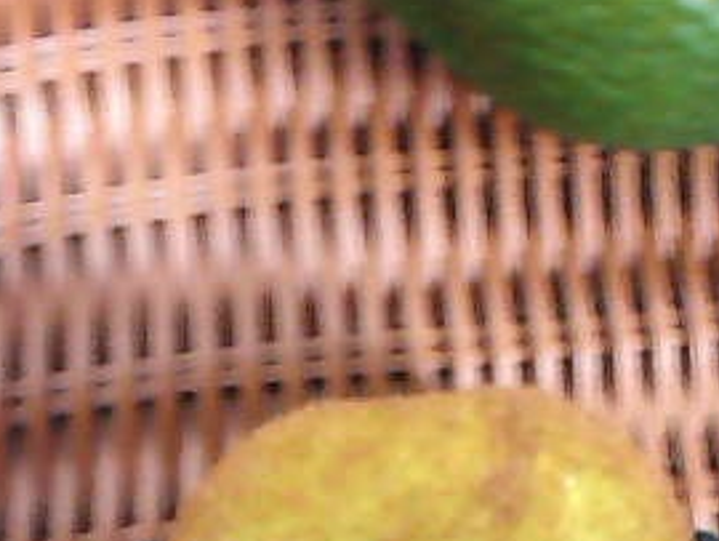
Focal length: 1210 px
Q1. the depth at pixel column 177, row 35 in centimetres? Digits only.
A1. 16.2

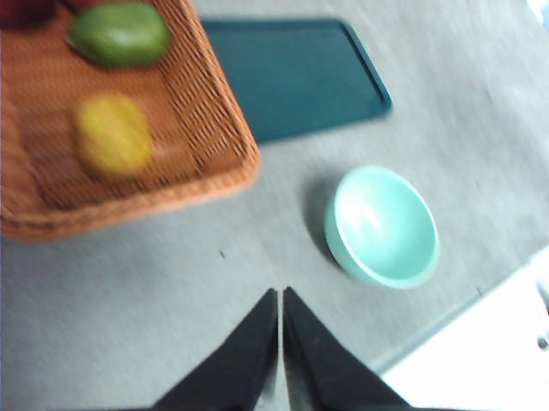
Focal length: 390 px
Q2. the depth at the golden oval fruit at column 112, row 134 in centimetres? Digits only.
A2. 28.7

